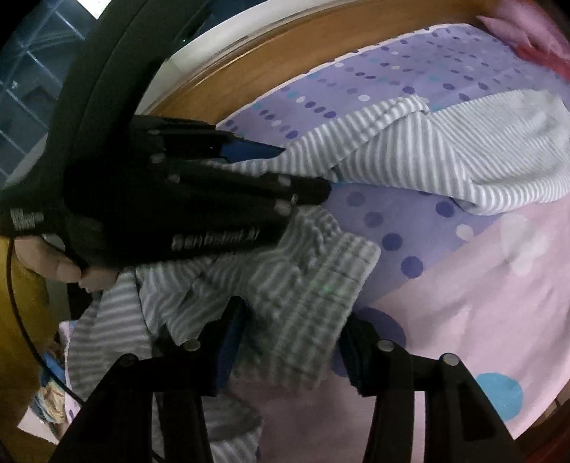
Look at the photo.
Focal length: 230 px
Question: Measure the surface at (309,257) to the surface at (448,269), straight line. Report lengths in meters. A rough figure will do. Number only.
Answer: 0.07

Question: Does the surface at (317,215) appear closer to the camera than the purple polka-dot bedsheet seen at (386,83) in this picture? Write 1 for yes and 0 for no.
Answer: 1

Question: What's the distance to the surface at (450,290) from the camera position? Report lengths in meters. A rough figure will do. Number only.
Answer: 0.09

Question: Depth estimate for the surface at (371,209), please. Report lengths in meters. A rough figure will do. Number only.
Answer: 0.13

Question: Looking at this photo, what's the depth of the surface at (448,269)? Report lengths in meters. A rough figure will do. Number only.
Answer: 0.09

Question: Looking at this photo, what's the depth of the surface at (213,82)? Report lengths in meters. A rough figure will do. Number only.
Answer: 0.23

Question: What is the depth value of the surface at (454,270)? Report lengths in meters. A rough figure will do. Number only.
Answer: 0.09

